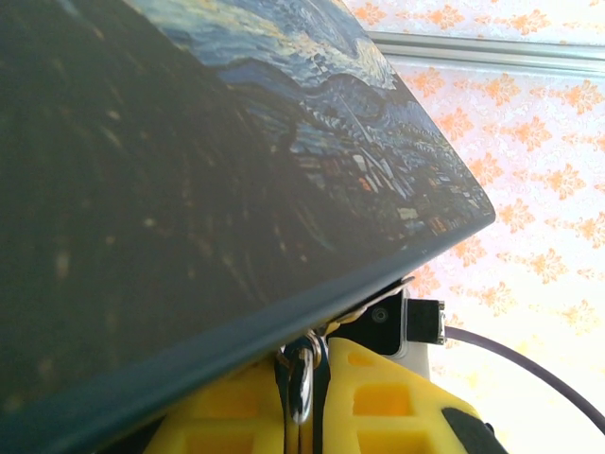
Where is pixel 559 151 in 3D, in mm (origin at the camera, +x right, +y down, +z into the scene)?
(432, -126, 610)

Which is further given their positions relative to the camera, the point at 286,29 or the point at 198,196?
the point at 286,29

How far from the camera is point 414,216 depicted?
91mm

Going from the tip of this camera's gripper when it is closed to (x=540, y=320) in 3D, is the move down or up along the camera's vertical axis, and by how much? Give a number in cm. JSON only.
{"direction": "down", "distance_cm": 11.5}

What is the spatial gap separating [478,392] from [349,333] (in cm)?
53.8

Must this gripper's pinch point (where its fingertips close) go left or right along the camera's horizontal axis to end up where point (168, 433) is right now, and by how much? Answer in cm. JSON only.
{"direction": "left", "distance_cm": 2.1}

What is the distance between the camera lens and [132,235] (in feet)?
0.150

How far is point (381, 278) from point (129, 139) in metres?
0.050

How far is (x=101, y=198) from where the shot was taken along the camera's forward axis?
45 mm

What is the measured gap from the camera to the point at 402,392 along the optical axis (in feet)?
0.223

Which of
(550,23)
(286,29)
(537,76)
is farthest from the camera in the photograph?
(537,76)

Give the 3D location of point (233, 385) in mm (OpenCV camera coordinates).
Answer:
(-12, 30, 71)

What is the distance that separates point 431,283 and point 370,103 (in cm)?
59.5

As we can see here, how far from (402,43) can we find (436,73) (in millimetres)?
82

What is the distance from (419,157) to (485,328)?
23.99 inches

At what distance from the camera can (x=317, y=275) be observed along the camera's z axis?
0.061m

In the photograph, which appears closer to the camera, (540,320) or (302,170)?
(302,170)

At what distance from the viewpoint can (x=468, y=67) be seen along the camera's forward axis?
65.3 cm

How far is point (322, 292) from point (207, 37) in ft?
0.172

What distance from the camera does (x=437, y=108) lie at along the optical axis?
0.666m

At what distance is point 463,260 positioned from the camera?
0.634 meters

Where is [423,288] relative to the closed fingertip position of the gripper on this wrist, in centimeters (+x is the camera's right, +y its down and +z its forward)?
(21.9, 7.0, 55.5)

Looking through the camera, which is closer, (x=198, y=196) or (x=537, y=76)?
(x=198, y=196)

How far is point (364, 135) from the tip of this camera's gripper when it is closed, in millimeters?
60

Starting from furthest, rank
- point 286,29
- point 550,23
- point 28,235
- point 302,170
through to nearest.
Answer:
point 550,23 → point 286,29 → point 302,170 → point 28,235

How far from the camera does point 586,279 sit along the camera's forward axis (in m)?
0.585

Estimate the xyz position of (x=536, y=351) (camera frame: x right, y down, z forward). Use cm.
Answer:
(38.6, 19.9, 59.5)
